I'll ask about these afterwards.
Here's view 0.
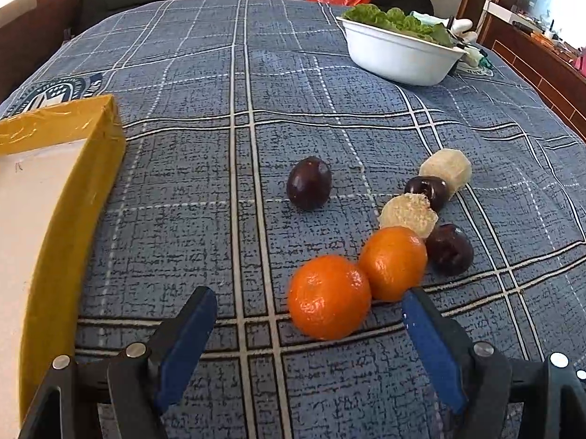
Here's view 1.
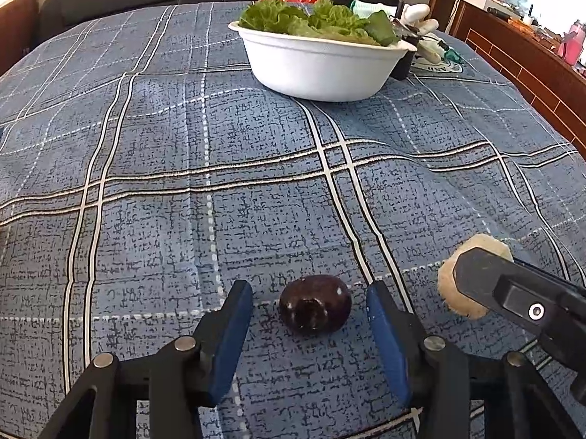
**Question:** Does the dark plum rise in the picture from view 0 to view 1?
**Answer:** no

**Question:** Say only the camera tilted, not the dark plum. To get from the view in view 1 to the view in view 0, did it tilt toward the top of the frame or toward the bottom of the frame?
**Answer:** toward the bottom of the frame

